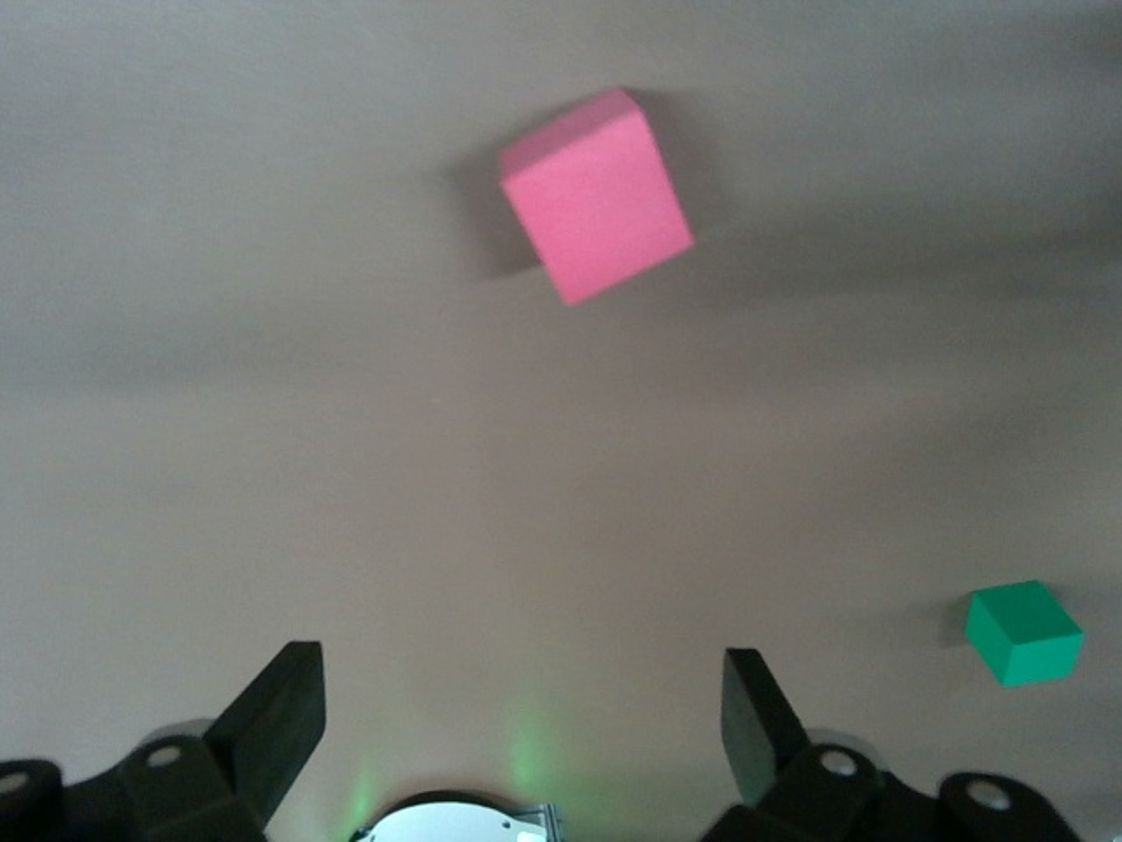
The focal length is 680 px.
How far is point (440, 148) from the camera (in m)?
0.31
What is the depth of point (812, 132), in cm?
31.5
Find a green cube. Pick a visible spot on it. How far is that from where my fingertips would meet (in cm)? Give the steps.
Where the fingertips would meet: at (523, 685), depth ≈ 16.4 cm
Green cube: at (1021, 632), depth ≈ 47.2 cm
Forward = object depth - fingertip depth = 47.2 - 16.4 = 30.8 cm
Right of the fingertips ≈ 32.9 cm
Down from the fingertips ≈ 8.1 cm
Total distance = √(forward² + right² + down²) = √(30.8² + 32.9² + 8.1²) = 45.8 cm
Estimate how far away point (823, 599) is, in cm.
49.7
